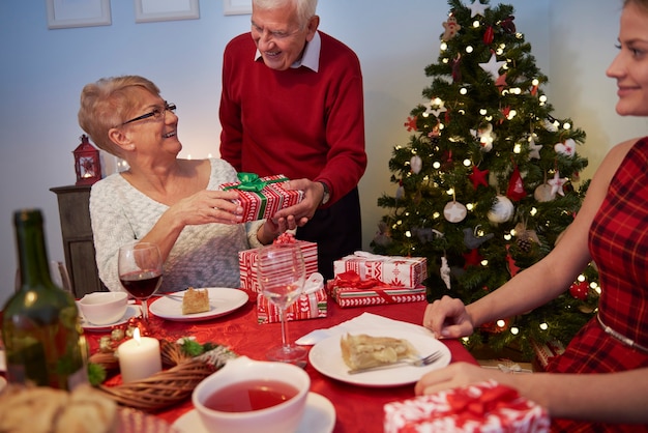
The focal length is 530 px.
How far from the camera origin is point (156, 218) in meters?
2.02

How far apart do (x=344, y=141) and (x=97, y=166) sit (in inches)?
82.6

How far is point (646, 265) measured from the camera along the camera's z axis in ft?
3.59

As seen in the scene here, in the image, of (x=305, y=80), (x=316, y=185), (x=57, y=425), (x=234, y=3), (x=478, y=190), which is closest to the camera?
(x=57, y=425)

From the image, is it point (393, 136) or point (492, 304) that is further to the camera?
point (393, 136)

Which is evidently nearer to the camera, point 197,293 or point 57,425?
point 57,425

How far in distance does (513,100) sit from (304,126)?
4.26 feet

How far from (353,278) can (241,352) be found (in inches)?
17.8

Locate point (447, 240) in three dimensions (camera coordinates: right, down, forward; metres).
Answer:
(0.72, 0.14, 3.11)

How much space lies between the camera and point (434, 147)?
10.7ft

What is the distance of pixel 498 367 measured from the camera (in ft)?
9.60

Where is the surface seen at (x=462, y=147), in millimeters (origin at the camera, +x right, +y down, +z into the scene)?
(815, -406, 3129)

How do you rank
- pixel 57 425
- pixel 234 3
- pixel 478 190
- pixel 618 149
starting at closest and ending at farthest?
pixel 57 425, pixel 618 149, pixel 478 190, pixel 234 3

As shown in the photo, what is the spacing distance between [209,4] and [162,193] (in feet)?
7.18

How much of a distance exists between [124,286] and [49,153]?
3156 mm

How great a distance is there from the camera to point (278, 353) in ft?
3.77

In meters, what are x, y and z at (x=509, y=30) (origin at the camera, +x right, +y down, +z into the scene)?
(1.09, -1.09, 3.11)

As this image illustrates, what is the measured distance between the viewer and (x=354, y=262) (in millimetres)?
1630

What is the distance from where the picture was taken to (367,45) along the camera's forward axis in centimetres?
379

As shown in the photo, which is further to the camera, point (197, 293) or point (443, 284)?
point (443, 284)

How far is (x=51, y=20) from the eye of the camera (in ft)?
12.5

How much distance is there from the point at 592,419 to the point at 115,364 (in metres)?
0.89

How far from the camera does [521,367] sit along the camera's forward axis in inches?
122
